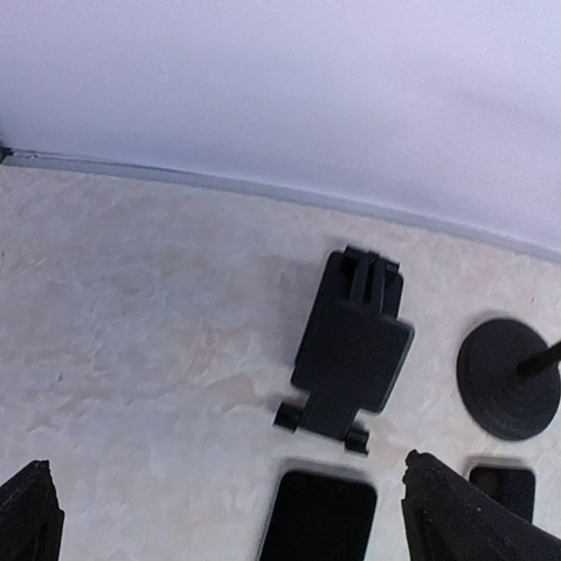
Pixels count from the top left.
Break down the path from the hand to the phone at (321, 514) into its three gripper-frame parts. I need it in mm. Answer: Right 63 mm; down 157 mm; forward 84 mm.
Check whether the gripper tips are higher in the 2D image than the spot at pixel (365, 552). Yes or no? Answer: Yes.
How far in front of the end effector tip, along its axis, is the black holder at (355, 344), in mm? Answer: Approx. 152 mm.
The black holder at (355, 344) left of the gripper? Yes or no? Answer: No.
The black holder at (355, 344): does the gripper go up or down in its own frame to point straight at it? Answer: Down.
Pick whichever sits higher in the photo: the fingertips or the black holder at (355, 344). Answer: The black holder at (355, 344).
